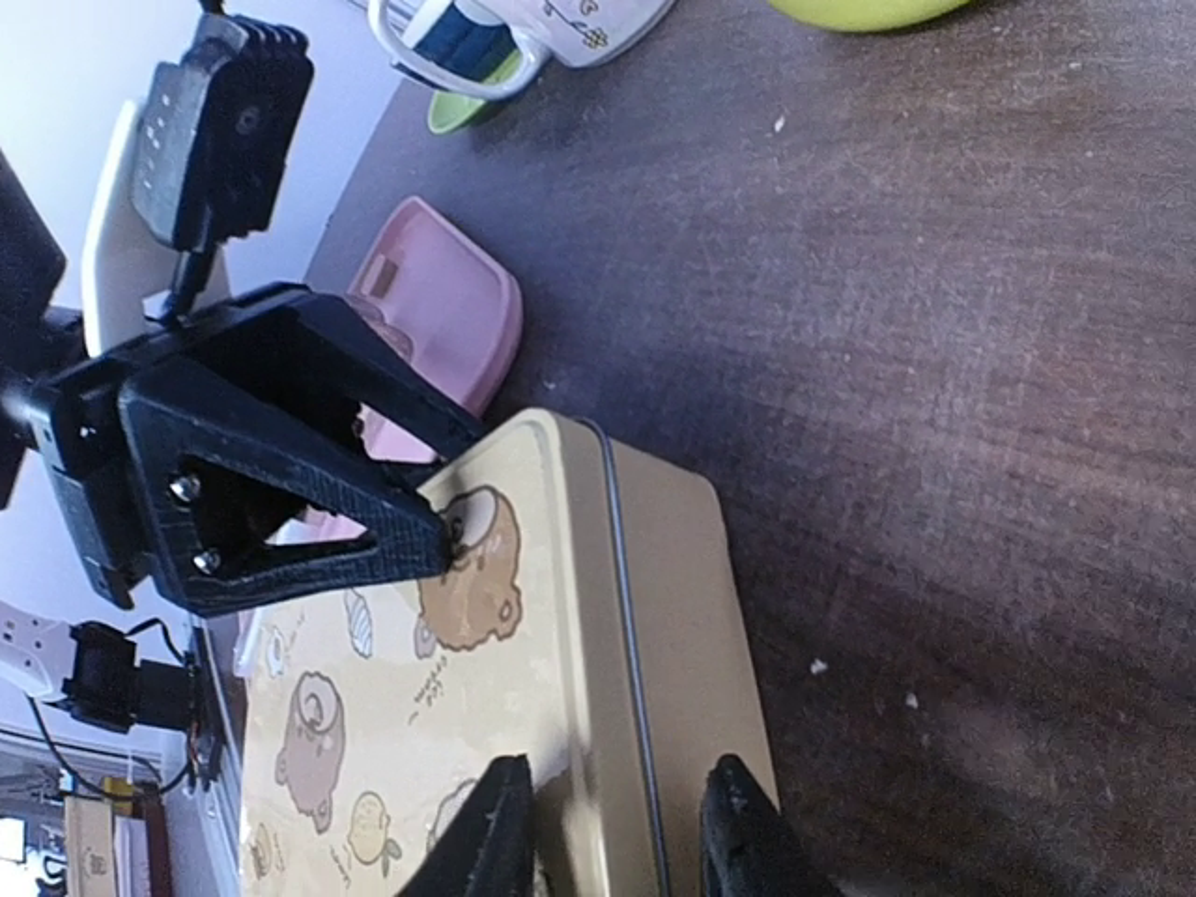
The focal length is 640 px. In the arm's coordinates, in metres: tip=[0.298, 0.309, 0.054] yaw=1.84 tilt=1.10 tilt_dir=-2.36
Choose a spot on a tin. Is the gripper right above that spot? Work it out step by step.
Tin: pixel (563, 654)
Spot straight below the gripper: (617, 784)
Offset right in the picture ≈ -0.002 m
Offset up in the picture ≈ 0.021 m
Picture right, in the arm's axes = (cos(yaw), sin(yaw)) = (cos(1.84), sin(1.84)) = (-0.266, 0.964)
Picture up, in the arm's axes = (-sin(yaw), cos(yaw)) = (-0.964, -0.266)
Move = offset right * picture right + offset up * picture up = -0.002 * (-0.266, 0.964) + 0.021 * (-0.964, -0.266) = (-0.020, -0.008) m
Target = tip + move = (0.298, 0.309) + (-0.020, -0.008) = (0.278, 0.301) m
Distance to move = sqrt((-0.020)^2 + (-0.008)^2) = 0.022 m
Lined up (within 0.02 m)? 0.022 >= 0.02, so no
